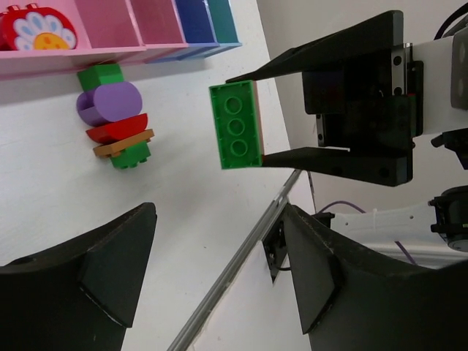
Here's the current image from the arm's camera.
From the camera's perspective, does the purple brick at x=111, y=102 sit right or left of the hand?
left

Which direction should the gripper move sideways to line up with the small green brick at x=101, y=74?
left

